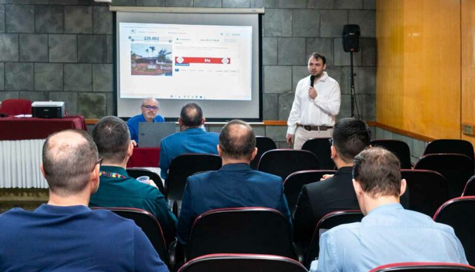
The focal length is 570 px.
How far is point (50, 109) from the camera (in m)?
6.035
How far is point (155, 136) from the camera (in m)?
5.312
